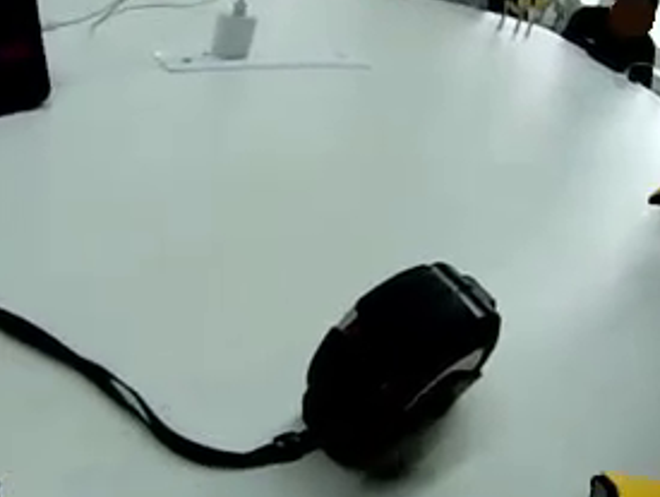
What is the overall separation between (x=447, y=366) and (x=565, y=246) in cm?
31.7

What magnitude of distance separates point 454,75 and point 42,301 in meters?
0.72

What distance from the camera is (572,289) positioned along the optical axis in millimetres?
392

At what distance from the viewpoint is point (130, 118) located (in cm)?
41.2

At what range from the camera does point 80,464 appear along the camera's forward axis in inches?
7.20

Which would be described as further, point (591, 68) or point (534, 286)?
point (591, 68)

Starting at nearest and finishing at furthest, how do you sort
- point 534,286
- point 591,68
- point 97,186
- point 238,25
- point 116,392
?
point 116,392 < point 97,186 < point 534,286 < point 238,25 < point 591,68

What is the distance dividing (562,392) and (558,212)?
0.25 m

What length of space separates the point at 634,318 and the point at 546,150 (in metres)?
0.31

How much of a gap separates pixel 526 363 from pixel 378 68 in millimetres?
511

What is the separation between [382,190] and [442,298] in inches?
9.43

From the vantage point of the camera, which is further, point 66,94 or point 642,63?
point 642,63

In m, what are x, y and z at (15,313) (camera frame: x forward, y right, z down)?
(0.230, -0.165, 0.034)

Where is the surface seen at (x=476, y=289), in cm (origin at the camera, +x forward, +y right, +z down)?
(21.3, 6.3, 1.8)

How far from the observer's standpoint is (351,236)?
36.3cm

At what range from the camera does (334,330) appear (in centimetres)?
19.8

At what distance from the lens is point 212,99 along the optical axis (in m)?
0.48

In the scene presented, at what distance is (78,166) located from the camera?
1.110ft

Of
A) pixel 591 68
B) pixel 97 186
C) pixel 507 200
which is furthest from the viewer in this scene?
pixel 591 68

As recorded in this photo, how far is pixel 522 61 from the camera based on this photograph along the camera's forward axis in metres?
1.09

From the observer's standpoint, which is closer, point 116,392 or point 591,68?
point 116,392

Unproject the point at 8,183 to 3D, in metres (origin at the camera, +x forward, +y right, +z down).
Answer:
(0.304, -0.226, -0.046)

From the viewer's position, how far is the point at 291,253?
330 millimetres
